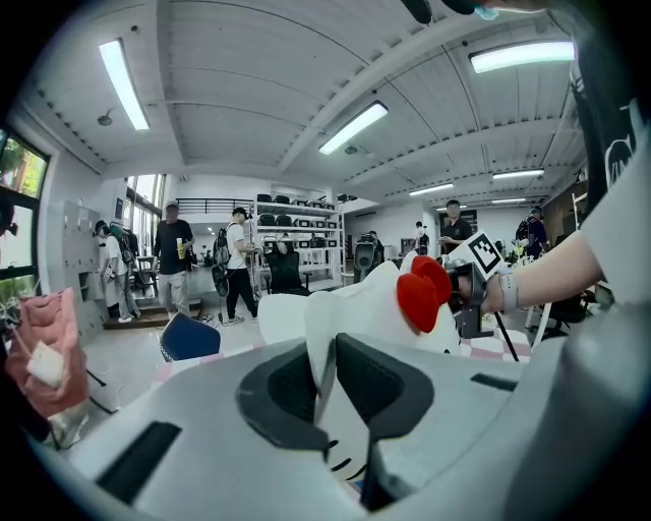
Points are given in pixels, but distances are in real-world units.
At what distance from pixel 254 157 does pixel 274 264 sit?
2328 mm

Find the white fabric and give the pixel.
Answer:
(320,347)

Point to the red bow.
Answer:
[422,294]

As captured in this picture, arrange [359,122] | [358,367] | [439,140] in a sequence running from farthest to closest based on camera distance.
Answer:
[439,140] > [359,122] > [358,367]

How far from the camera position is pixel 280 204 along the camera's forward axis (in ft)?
9.074

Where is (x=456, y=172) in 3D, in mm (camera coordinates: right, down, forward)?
(3423, -2321, 3064)

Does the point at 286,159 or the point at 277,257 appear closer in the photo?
the point at 277,257

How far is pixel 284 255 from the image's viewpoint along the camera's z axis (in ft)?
7.758

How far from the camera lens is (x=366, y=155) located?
2.498m

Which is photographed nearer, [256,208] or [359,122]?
[359,122]

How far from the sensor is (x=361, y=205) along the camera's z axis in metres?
5.509

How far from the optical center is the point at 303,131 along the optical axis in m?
2.040

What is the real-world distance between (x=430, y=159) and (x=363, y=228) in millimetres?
3715

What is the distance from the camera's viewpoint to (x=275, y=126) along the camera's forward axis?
74.52 inches

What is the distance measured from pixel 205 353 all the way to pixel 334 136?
261.0 centimetres

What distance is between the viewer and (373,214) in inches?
233.39

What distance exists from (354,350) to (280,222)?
9.783 feet

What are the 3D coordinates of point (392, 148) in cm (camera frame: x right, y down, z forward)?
(127.1, -220.2, 251.9)

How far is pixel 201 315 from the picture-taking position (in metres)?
2.101
